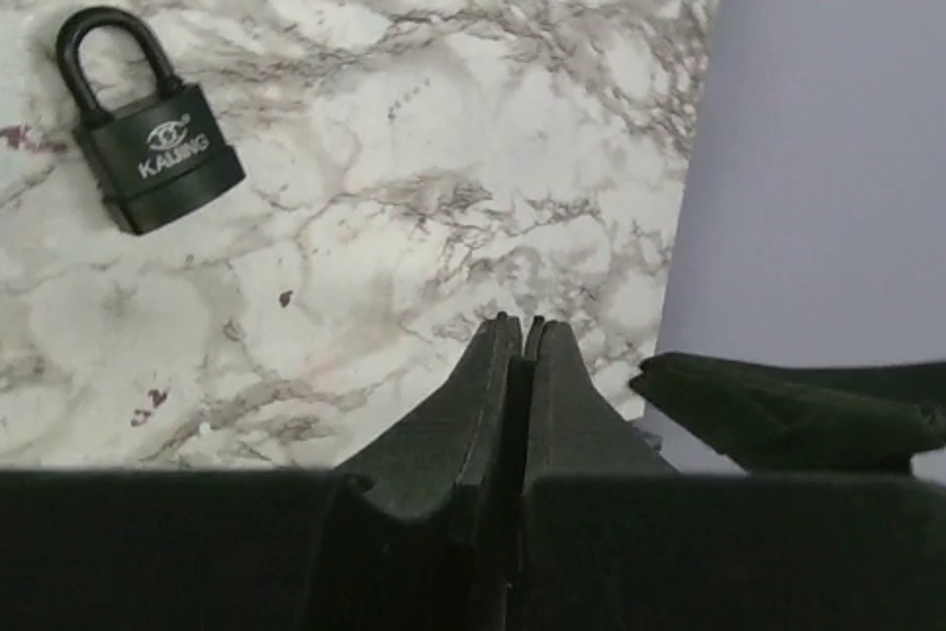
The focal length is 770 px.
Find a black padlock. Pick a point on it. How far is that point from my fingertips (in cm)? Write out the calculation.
Where the fingertips would meet: at (529, 338), depth ≈ 14.9 cm
Black padlock: at (159, 157), depth ≈ 32.0 cm
Ahead = object depth − fingertip depth = 32.0 − 14.9 = 17.1 cm
Right of the fingertips ≈ -16.3 cm
Down from the fingertips ≈ -5.4 cm
Total distance = √(ahead² + right² + down²) = √(17.1² + (-16.3)² + (-5.4)²) = 24.2 cm
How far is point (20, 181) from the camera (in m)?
0.303
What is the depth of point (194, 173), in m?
0.331
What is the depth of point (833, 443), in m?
0.231
